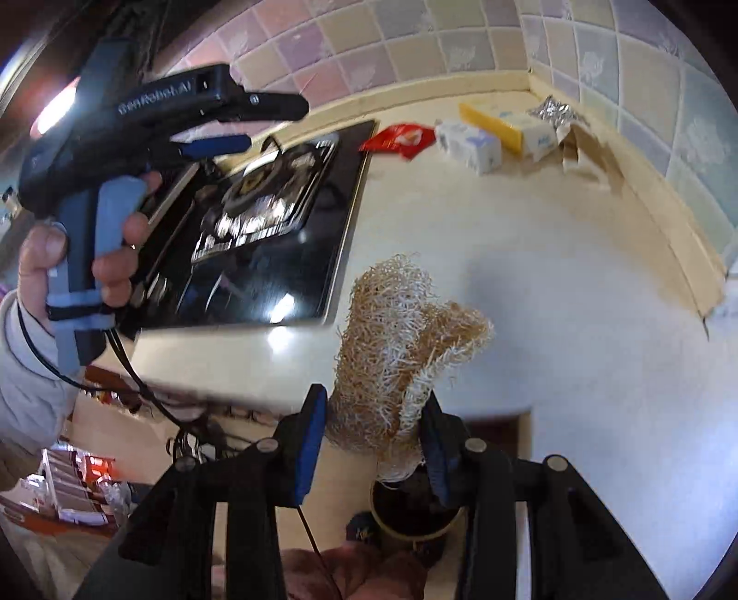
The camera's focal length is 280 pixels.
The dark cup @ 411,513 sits 67 cm from the camera.
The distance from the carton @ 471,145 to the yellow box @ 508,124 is 6 cm.
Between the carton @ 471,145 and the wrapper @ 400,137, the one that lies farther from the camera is the wrapper.
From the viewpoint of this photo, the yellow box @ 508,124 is 24 cm away.
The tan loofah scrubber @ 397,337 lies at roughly 11 cm from the camera.
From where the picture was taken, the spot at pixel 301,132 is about 52 cm away.
